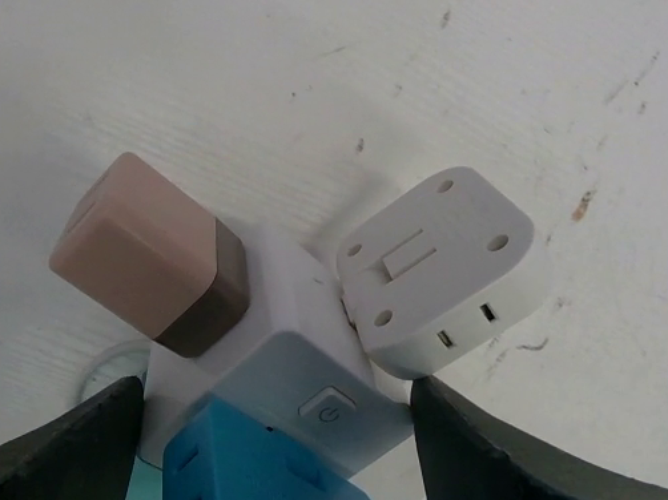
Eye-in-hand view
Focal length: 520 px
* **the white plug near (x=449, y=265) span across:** 5 centimeters
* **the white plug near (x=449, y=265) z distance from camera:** 13 centimeters
